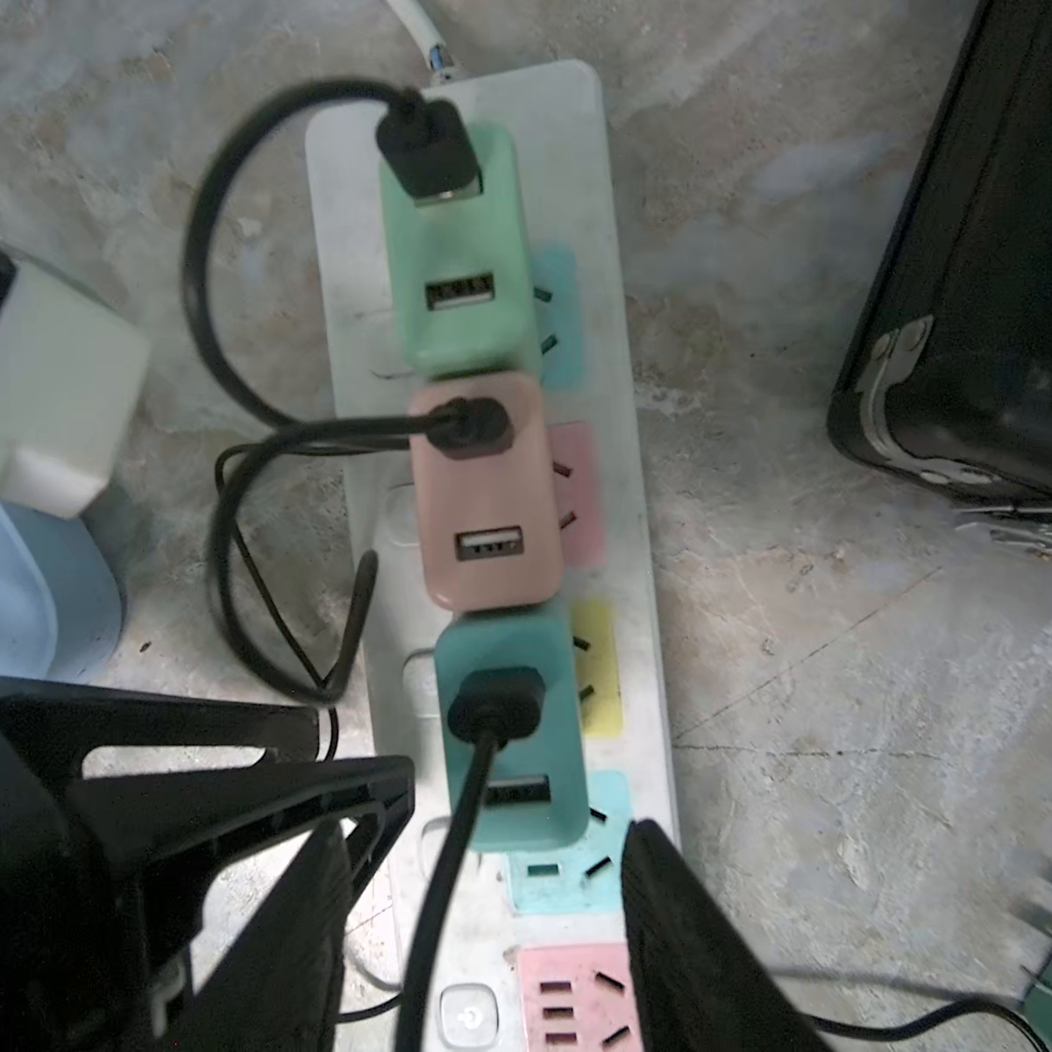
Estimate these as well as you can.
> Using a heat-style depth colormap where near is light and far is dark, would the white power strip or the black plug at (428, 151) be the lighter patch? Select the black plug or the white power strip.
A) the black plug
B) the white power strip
A)
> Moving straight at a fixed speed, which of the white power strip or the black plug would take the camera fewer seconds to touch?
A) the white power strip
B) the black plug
B)
